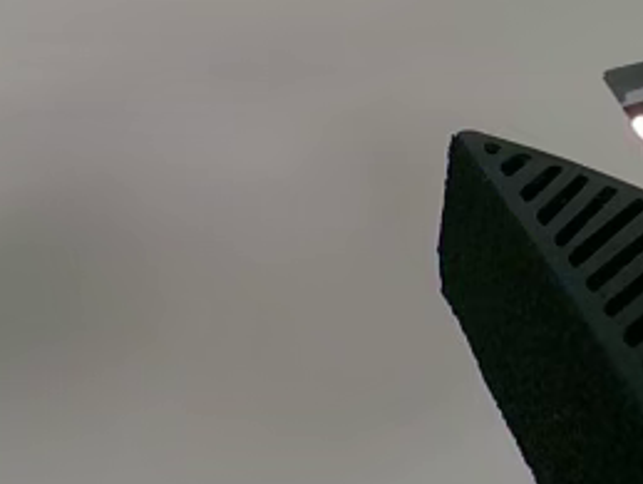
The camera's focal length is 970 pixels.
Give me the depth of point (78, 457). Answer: 22.5 cm
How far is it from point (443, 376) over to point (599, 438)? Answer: 15.5 cm
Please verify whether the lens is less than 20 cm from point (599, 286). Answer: Yes
